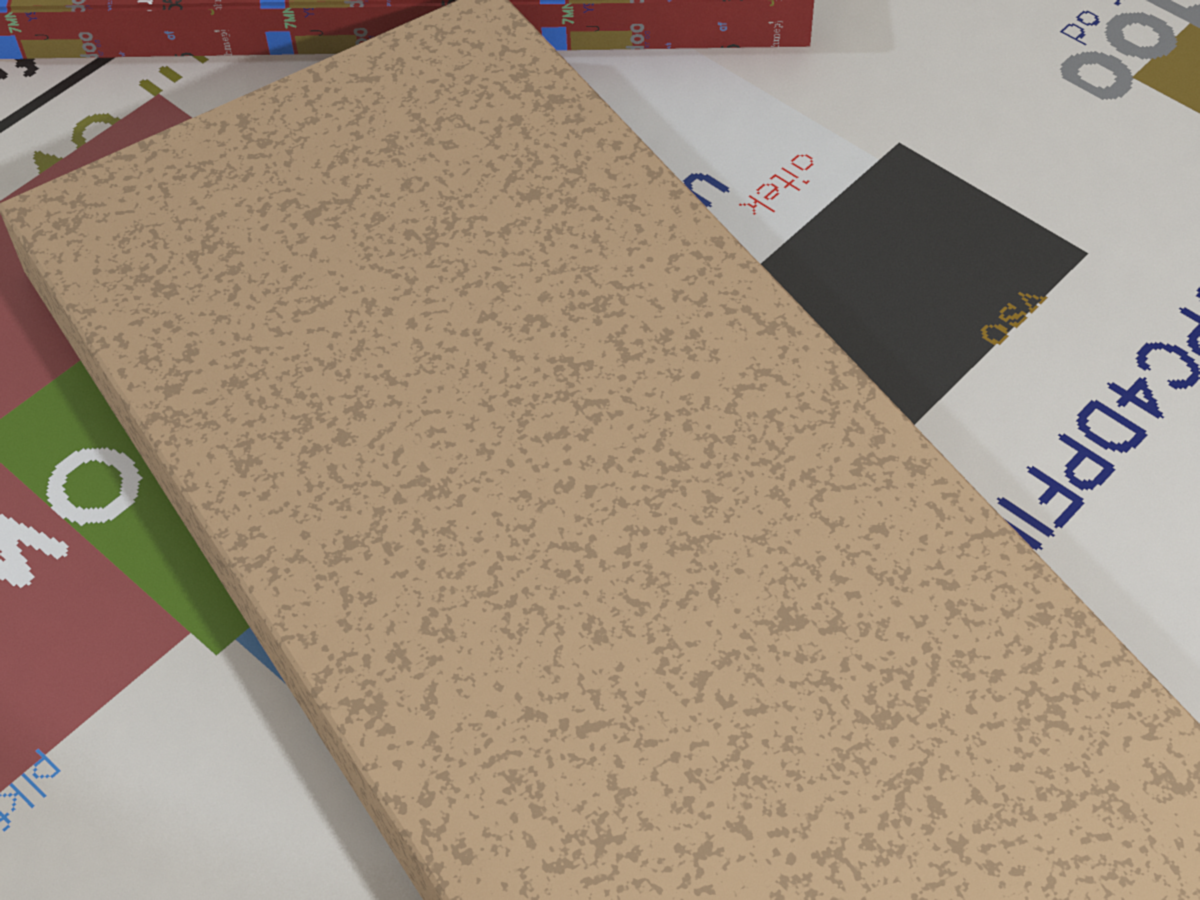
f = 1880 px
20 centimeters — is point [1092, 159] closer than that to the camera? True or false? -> false
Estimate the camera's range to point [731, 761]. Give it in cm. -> approx. 30.5 centimeters
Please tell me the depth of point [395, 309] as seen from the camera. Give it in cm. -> approx. 36.4 centimeters
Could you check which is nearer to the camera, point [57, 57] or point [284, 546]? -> point [284, 546]
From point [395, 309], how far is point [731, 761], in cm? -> approx. 11.5 centimeters
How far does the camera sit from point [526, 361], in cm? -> approx. 35.6 centimeters
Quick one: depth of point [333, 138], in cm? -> approx. 39.2 centimeters
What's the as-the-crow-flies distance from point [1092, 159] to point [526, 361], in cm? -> approx. 14.4 centimeters
